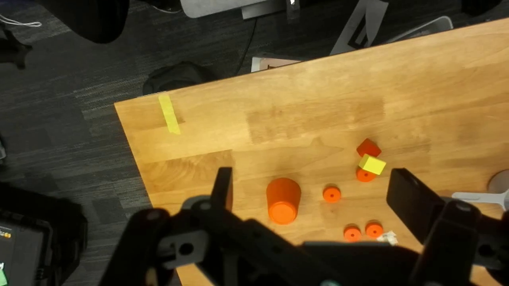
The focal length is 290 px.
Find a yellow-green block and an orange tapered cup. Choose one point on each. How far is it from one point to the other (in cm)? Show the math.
Yellow-green block: pixel (372, 164), depth ≈ 53.9 cm
Orange tapered cup: pixel (283, 189), depth ≈ 60.2 cm
Gap in the image plane ≈ 16.7 cm
Depth gap = 60.2 - 53.9 = 6.3 cm
Total distance = √(gap in the image plane² + depth gap²) = √(16.7² + 6.3²) = 17.8 cm
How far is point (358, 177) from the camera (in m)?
0.609
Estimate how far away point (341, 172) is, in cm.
61.9
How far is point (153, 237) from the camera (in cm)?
9.6
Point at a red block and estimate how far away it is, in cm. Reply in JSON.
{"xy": [368, 148], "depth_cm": 56.9}
